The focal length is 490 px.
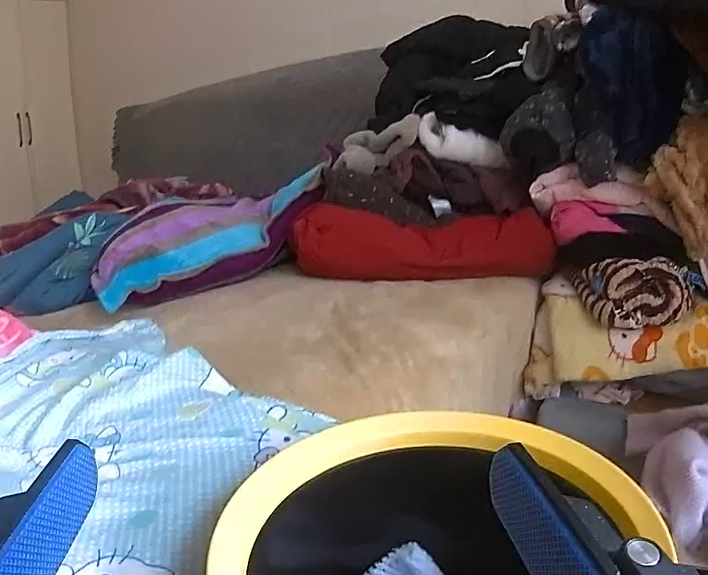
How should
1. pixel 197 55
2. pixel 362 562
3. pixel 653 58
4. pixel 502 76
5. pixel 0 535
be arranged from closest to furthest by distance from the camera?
pixel 0 535, pixel 362 562, pixel 653 58, pixel 502 76, pixel 197 55

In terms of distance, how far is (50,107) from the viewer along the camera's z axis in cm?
254.1

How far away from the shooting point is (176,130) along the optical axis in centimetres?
199.2

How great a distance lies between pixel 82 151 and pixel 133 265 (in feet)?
8.324

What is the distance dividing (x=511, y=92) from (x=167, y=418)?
856 mm

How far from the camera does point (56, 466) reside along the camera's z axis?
0.286 feet

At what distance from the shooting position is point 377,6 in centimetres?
163.7

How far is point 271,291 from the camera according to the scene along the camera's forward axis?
879mm

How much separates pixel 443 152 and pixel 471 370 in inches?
19.82

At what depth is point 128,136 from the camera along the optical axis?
2173mm

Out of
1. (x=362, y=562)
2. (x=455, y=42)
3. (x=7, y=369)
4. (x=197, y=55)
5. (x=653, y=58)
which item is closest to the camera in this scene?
(x=362, y=562)

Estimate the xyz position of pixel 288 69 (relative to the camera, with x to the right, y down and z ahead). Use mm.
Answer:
(-235, -858, 1769)

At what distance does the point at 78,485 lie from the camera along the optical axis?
9.3 centimetres

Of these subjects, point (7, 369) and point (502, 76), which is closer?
point (7, 369)

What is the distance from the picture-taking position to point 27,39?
2294 millimetres

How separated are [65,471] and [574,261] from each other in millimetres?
889

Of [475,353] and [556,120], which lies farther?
[556,120]

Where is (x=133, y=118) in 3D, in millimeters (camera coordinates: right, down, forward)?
(-1075, -864, 2161)

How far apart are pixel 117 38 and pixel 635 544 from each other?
3.080m

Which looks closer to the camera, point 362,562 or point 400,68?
point 362,562

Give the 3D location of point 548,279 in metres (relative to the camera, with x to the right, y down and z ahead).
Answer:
(0.386, -0.020, 0.912)

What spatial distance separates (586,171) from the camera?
75.7cm

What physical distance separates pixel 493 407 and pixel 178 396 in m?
0.473
